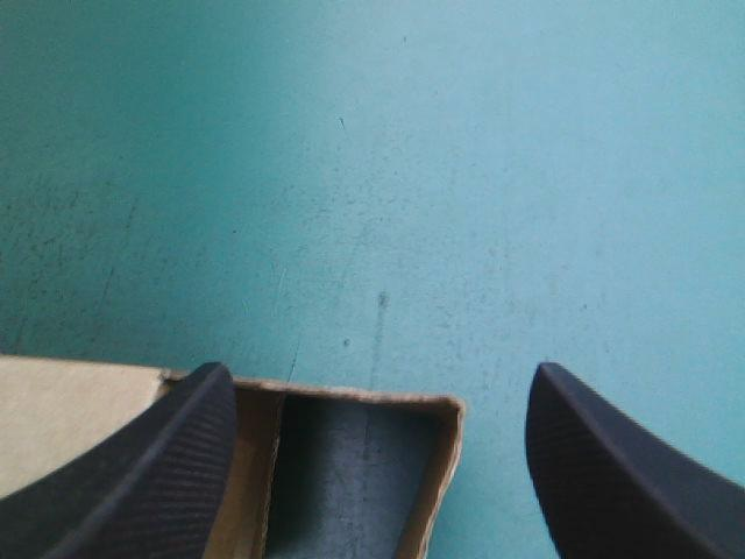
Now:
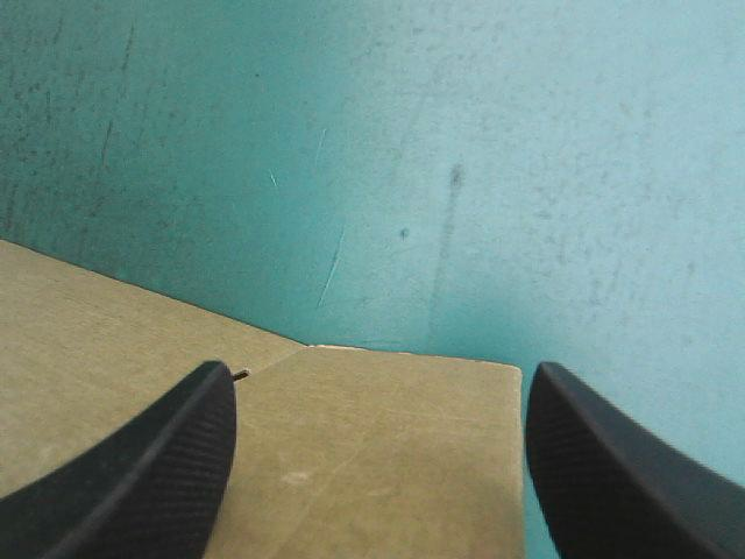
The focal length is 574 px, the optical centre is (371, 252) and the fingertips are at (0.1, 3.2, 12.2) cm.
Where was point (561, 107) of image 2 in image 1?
[450, 252]
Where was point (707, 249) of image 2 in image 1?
[555, 346]
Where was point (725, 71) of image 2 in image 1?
[552, 229]
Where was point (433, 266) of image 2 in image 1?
[369, 366]
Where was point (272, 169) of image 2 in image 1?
[245, 299]
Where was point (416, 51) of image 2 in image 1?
[350, 215]
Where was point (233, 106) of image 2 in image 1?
[214, 254]
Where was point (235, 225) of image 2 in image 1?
[213, 343]
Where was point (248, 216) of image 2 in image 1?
[224, 335]
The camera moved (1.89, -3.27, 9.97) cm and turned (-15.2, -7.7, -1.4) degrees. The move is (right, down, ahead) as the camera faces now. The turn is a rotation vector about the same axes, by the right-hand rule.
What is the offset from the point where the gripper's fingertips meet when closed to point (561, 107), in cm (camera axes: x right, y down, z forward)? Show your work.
Same point in image 1: (450, 252)
Lens distortion: small, but the point shifts too little to triangulate reliably
Depth ≈ 27.6 cm
Right of the camera = (x - centre x) · depth / focal length = (561 - 371) · 27.6 / 574 = 9.1 cm
Down from the camera = (y - centre y) · depth / focal length = (107 - 252) · 27.6 / 574 = -7.0 cm
Offset = (right, down, depth) - fingertips = (9.1, -7.0, 27.6) - (0.1, 3.2, 12.2) = (9.0, -10.2, 15.4) cm
Between the fingers? no
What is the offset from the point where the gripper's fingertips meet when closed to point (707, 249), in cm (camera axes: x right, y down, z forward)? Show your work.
Same point in image 1: (555, 346)
Lens distortion: small
With the camera's turn undone = (555, 346) rotated by (15.2, 7.7, 1.4) degrees = (642, 199)
Parallax in x = 642 - 707 = -65 px
Pixels from centre = 642 - 371 = 271 px
Depth = (focal length · move right - pixels from centre · move ahead) / parallax = (574 · 1.89 - 271 · 9.97) / (-65) = (1084.86 - 2701.87) / (-65) = -1617.01 / (-65) = 24.9 cm
Right of the camera ≈ 14.4 cm
Down from the camera ≈ -0.1 cm
Offset = (right, down, depth) - fingertips = (14.4, -0.1, 24.9) - (0.1, 3.2, 12.2) = (14.3, -3.3, 12.7) cm
Between the fingers? no
